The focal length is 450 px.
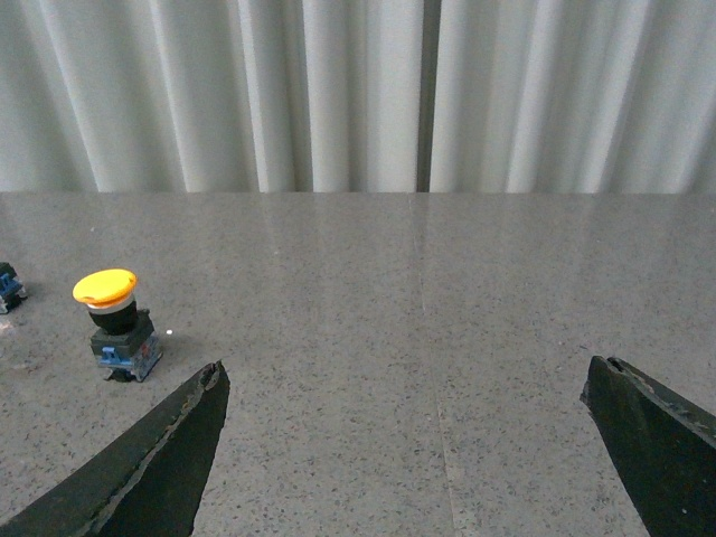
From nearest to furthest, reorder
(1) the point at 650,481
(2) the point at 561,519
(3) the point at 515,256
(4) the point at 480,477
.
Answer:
1. (1) the point at 650,481
2. (2) the point at 561,519
3. (4) the point at 480,477
4. (3) the point at 515,256

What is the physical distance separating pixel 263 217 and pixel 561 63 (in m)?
0.45

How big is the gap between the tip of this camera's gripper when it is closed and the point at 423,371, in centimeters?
23.7

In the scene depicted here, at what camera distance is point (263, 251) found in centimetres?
50.0

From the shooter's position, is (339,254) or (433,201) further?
(433,201)

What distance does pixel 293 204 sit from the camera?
622 mm

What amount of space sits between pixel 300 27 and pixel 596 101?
0.42 meters

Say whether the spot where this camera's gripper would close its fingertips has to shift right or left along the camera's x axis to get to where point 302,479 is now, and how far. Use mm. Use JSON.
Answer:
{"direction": "left", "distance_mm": 40}

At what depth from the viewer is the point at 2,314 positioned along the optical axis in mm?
394

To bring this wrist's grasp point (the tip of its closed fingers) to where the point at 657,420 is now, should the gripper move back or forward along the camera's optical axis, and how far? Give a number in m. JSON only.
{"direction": "back", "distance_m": 0.022}

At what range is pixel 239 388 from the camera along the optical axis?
0.32 metres

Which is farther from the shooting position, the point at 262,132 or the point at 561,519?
the point at 262,132

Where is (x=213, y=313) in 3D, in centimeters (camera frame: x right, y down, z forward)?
(-12.9, 3.5, 39.5)

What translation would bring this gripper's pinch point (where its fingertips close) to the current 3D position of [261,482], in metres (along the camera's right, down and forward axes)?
(-0.063, 0.096, 0.151)

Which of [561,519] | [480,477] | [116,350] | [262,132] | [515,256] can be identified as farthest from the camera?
[262,132]

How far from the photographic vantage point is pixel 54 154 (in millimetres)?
677

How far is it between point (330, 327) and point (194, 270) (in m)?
0.18

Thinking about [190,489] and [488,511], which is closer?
[190,489]

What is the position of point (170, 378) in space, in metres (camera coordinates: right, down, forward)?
(-0.138, 0.077, 0.326)

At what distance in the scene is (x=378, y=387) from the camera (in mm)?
315

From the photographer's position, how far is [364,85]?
628mm

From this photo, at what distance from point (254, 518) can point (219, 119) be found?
57.0 cm

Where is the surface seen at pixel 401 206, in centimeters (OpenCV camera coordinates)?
(5.9, -9.3, 61.3)

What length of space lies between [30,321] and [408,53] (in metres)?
0.52

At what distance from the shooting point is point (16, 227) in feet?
1.84

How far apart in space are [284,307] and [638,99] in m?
0.57

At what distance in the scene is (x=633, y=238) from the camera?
1.708ft
